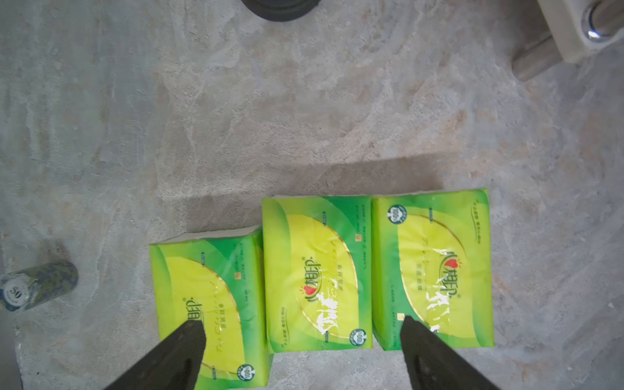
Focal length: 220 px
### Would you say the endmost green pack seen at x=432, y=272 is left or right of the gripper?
Right

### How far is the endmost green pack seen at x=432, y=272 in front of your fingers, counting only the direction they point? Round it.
0.08 meters

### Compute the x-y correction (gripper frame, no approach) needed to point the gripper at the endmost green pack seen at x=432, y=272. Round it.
Right: 0.11 meters, then down: 0.04 meters

